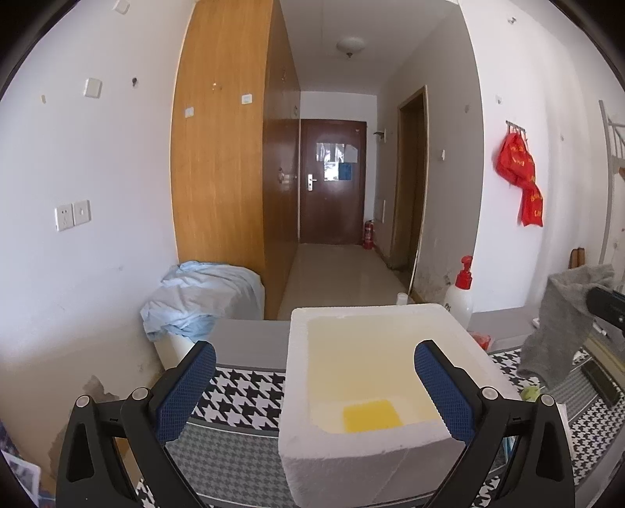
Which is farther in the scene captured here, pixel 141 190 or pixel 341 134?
pixel 341 134

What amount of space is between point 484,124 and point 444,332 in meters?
1.429

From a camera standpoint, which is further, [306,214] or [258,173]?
[306,214]

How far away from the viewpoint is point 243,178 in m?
1.189

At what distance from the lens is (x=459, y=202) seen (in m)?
1.335

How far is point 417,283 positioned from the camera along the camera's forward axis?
2067mm

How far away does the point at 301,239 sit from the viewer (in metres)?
3.817

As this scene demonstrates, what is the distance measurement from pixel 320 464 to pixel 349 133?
386.1 cm

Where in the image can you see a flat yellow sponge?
(372, 415)

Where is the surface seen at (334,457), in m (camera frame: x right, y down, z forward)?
(0.011, 0.099, 0.100)

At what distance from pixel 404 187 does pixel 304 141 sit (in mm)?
1747

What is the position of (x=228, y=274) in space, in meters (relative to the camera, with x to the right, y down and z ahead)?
(-0.472, 0.011, 1.262)

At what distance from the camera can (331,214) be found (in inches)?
144.83

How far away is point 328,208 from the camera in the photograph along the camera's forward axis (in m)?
3.647

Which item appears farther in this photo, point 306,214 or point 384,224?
point 306,214

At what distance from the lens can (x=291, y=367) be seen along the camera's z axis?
0.563 ft

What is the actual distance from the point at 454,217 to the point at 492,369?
158.0cm

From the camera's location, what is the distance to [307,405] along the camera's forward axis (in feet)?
0.450

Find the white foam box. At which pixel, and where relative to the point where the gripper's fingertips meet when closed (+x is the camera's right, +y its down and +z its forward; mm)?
(367, 465), offset (31, 78, -27)
